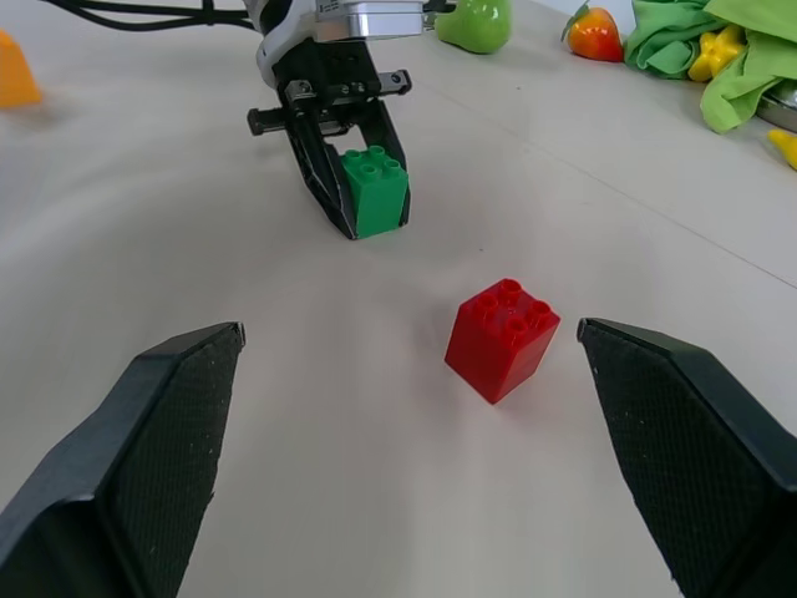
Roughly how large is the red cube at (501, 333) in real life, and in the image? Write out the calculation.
Physical size ≈ 4.8 cm
Opposite edges: (462, 377), (534, 298)
Apparent size = √((534 − 462)² + (377 − 298)²) = 107 px
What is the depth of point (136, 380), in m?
0.07
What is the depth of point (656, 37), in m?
0.56
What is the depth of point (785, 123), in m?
0.49
